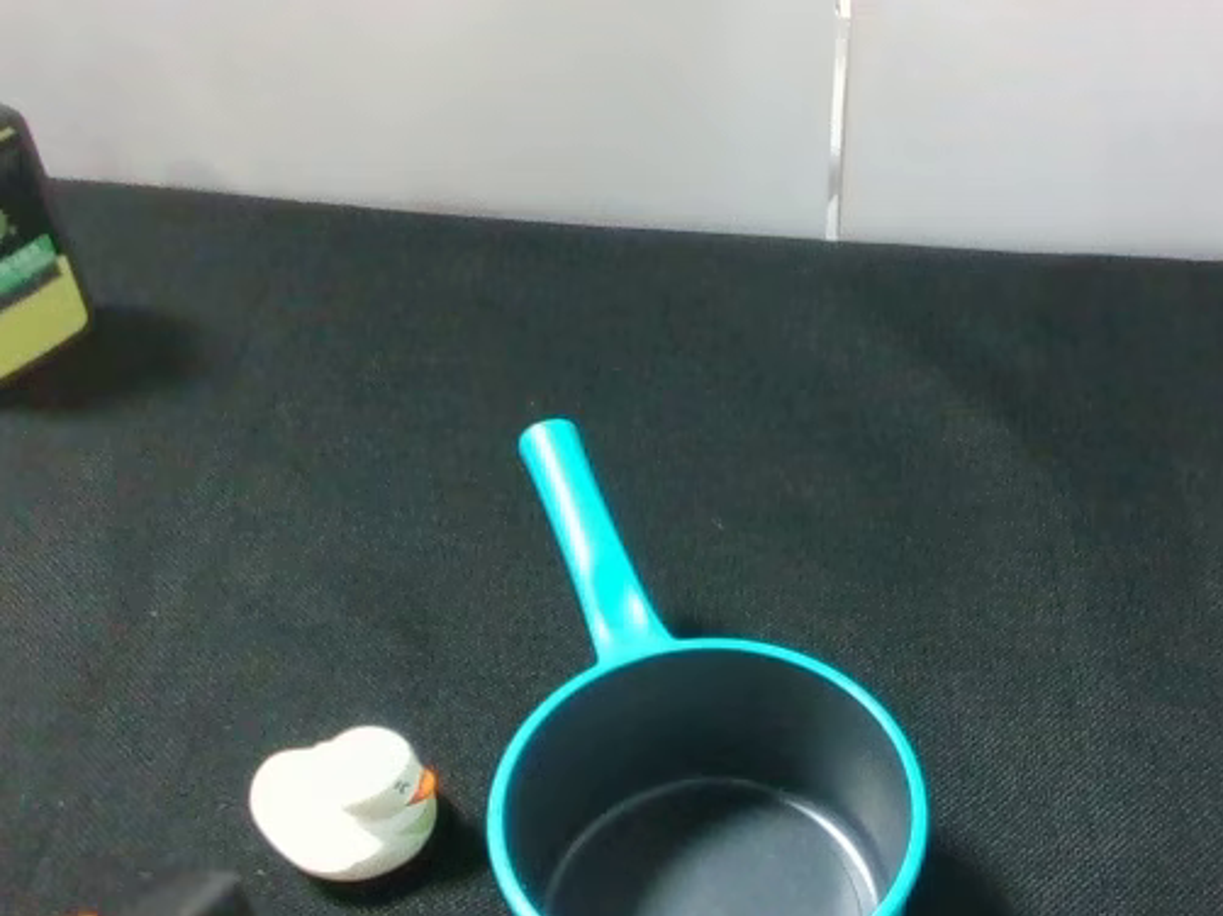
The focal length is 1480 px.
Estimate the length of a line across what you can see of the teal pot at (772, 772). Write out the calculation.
Actual size ≈ 10.8 cm
Endpoints: (506, 748), (926, 787)
Apparent size = √((926 - 506)² + (787 - 748)²) = 422 px
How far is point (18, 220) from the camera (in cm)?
55.3
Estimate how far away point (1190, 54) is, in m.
0.61
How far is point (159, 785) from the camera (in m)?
0.45
